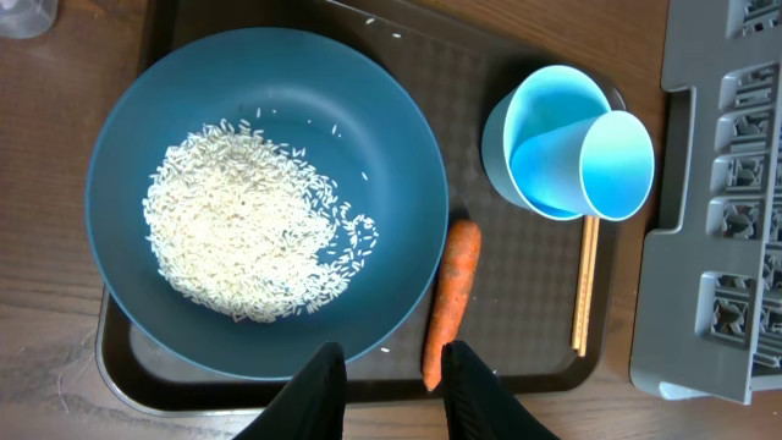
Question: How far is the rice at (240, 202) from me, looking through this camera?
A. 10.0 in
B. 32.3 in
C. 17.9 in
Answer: A

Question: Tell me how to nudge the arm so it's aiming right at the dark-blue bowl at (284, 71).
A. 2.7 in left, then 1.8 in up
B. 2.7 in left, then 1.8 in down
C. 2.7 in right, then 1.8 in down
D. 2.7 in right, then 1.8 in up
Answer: A

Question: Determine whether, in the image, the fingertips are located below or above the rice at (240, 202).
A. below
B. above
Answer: A

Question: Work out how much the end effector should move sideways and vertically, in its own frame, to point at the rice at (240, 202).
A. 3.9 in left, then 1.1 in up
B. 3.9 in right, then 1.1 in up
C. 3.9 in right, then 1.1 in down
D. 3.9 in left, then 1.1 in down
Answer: D

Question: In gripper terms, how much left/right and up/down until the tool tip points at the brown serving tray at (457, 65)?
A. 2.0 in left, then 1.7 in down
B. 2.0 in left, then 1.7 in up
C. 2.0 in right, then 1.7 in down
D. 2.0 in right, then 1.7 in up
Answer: D

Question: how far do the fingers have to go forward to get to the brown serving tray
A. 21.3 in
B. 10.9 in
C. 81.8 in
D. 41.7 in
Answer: B

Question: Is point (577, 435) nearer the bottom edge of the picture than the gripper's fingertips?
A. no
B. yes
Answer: B

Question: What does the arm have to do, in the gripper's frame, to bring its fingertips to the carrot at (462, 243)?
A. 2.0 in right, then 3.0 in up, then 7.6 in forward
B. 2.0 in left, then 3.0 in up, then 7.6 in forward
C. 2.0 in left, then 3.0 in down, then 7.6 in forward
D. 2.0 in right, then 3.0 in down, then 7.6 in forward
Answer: D

